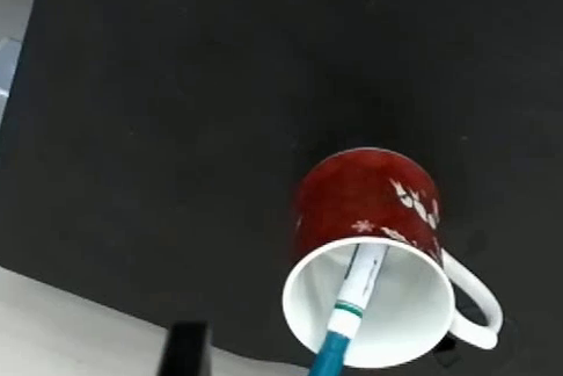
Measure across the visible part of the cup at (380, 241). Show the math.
Physical size: about 12.5 cm
Edge pixels: (364, 148), (401, 362)
Apparent size = sqrt((401 - 364)^2 + (362 - 148)^2) = 217 px
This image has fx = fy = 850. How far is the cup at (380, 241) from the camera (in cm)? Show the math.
Distance = focal length * physical size / apparent size = 850 * 12.5 / 217 = 49.0 cm
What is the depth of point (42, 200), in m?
0.541
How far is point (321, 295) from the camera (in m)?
0.475
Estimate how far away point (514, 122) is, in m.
0.493
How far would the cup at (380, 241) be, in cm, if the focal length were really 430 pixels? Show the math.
Distance = focal length * physical size / apparent size = 430 * 12.5 / 217 = 24.8 cm
